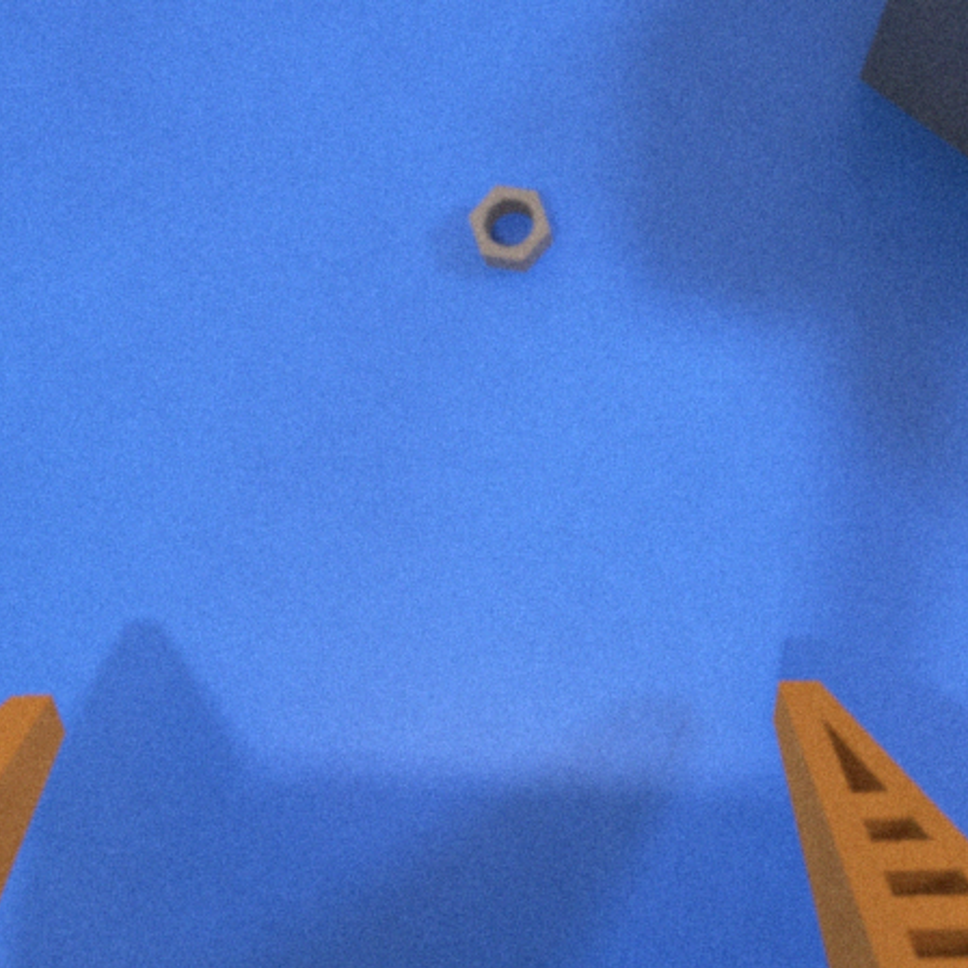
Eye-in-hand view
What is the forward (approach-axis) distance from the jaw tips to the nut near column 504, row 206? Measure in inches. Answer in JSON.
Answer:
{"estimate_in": 2.0}
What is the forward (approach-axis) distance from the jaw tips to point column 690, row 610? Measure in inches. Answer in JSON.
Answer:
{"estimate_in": 0.7}
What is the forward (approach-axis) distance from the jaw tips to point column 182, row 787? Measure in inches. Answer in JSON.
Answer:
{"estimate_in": 0.3}
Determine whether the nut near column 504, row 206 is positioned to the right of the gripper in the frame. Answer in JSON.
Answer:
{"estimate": true}
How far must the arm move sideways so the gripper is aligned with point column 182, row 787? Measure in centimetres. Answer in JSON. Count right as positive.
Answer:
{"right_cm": -3.3}
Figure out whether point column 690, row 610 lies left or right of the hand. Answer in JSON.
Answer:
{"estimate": "right"}
